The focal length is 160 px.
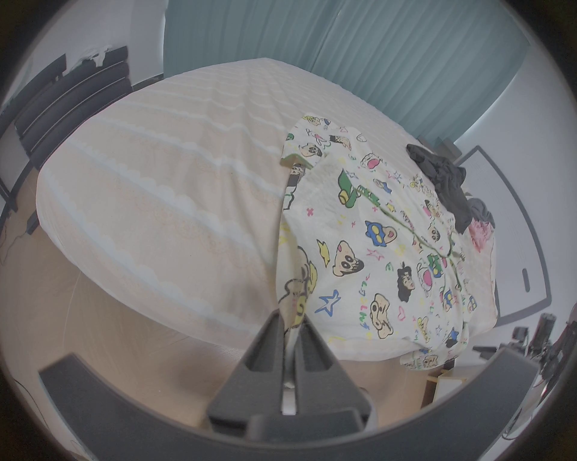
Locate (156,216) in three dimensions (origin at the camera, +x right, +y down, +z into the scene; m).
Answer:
(-0.128, -0.014, 0.125)

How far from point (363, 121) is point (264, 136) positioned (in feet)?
1.76

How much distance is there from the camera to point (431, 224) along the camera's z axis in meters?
0.30

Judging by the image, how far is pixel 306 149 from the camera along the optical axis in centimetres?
23.8

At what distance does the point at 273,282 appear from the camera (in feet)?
0.46

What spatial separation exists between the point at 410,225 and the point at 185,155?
38.1cm

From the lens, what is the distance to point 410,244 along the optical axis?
0.22 meters

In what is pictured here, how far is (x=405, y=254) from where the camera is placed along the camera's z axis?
199mm

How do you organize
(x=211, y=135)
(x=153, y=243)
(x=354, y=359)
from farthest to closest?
(x=211, y=135), (x=354, y=359), (x=153, y=243)

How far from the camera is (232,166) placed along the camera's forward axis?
7.00 inches

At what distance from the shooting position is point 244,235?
147 mm

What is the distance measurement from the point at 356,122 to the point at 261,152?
1.561 ft

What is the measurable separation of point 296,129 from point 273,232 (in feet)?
0.76

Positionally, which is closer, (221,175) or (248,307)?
(248,307)

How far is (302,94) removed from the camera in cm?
42.8

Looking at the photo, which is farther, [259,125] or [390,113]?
[390,113]

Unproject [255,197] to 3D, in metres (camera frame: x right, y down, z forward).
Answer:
(-0.036, -0.037, 0.169)

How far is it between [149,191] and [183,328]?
0.493ft

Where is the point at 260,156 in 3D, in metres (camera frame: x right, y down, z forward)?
(-0.039, -0.103, 0.204)

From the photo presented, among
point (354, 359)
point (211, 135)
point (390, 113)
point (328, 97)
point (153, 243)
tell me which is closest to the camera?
point (153, 243)

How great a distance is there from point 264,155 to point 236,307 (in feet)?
0.64

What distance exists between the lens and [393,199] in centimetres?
27.6

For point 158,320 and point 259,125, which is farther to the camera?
point 259,125
